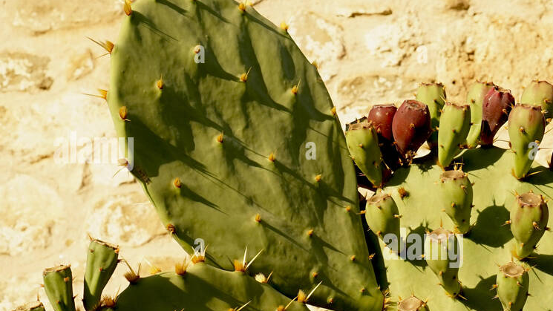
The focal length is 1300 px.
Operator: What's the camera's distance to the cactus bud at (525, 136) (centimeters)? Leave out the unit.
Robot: 114.4
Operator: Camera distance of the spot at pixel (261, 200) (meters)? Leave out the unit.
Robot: 1.155
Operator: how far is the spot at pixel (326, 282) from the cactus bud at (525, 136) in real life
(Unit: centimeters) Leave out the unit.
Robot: 22.0
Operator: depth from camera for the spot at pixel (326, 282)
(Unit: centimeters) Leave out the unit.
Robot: 116.8
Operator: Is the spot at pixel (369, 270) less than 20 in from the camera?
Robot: no
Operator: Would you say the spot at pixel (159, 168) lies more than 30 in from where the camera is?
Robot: yes
